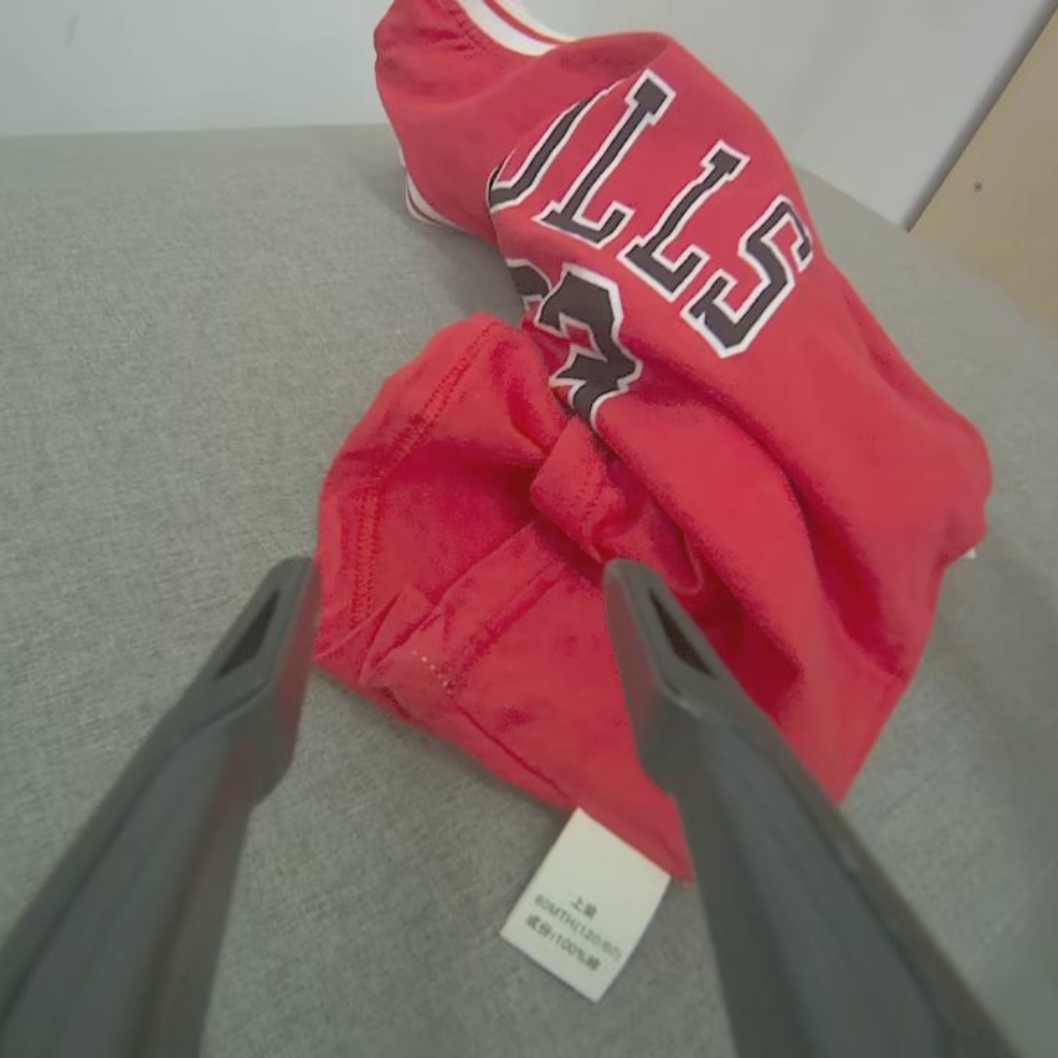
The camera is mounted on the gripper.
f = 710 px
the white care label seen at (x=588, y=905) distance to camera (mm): 156
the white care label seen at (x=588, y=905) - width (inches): 1.1
